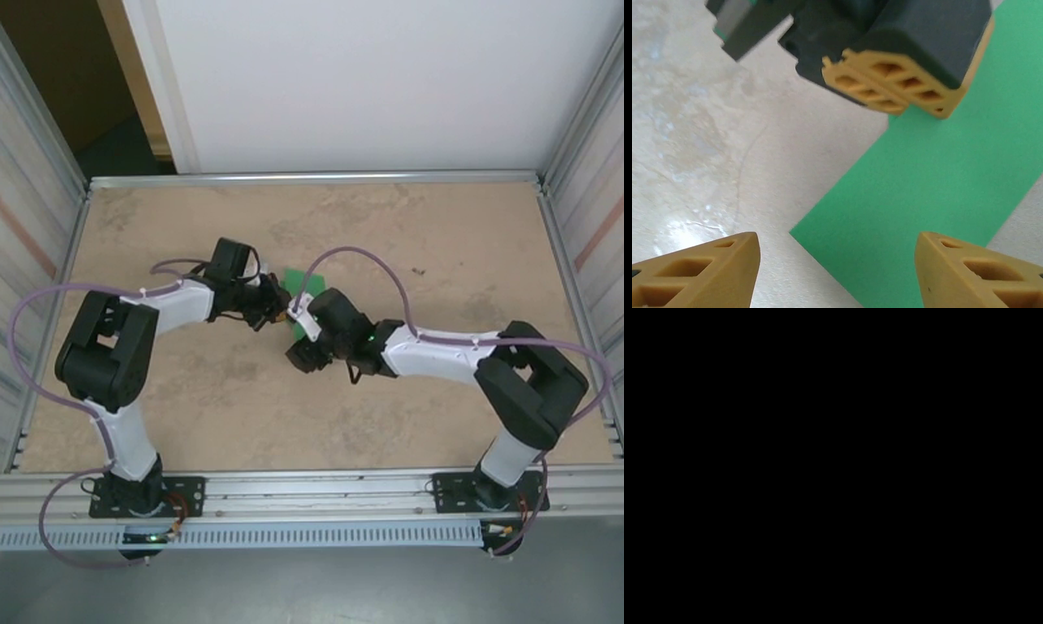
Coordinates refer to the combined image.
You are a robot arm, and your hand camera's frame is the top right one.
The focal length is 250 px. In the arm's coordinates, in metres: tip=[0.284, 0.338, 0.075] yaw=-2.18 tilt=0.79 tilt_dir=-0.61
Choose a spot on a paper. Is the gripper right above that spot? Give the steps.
Paper: at (940, 186)
Going straight down, the gripper lands at: (837, 243)
Gap right in the image ≈ 0.046 m
Gap up in the image ≈ 0.023 m
Image right, in the arm's axes = (cos(yaw), sin(yaw)) = (cos(-2.18), sin(-2.18)) = (-0.572, -0.820)
Image up, in the arm's axes = (-sin(yaw), cos(yaw)) = (0.820, -0.572)
Move = gap right × image right + gap up × image up = 0.046 × (-0.572, -0.820) + 0.023 × (0.820, -0.572) = (-0.007, -0.051) m
Goal = tip + move = (0.284, 0.338) + (-0.007, -0.051) = (0.277, 0.287) m
Distance to move = √((-0.007)² + (-0.051)²) = 0.051 m
Lined up (within 0.02 m)? 0.051 ≥ 0.02, so no
